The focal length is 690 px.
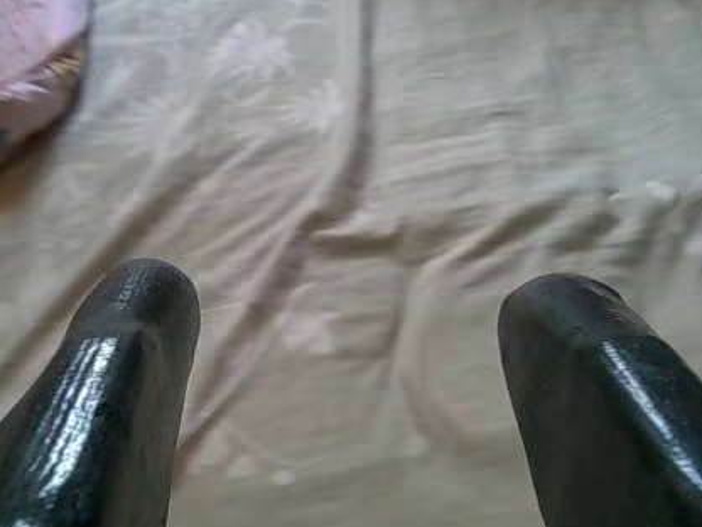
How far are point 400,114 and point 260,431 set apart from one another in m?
0.267

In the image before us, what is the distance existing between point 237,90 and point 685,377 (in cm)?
51.0

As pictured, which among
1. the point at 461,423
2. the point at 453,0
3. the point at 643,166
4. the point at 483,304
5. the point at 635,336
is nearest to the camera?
the point at 635,336

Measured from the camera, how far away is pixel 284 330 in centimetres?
39.6

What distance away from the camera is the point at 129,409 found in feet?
0.214

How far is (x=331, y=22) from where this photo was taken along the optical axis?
59.5cm

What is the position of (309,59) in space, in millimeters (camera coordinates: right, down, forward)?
(-35, -168, 562)

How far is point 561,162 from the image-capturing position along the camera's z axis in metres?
0.465

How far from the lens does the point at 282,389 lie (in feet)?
1.219

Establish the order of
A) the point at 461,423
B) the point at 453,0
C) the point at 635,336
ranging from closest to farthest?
1. the point at 635,336
2. the point at 461,423
3. the point at 453,0

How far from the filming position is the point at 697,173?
447 mm

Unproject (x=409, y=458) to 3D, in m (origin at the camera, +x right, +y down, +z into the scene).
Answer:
(0.028, 0.098, 0.344)

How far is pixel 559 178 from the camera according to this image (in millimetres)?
455

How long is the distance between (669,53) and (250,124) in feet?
1.064

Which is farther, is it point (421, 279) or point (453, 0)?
point (453, 0)

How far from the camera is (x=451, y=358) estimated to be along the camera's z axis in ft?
1.242

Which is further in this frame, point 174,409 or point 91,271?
point 91,271

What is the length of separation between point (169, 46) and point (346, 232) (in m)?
0.277

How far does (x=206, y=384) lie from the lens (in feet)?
1.230

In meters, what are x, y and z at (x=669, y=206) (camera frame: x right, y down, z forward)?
(0.194, -0.035, 0.432)

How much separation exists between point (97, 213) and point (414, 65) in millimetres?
273

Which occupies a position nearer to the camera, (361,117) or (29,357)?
(29,357)

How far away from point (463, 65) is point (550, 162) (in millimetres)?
128
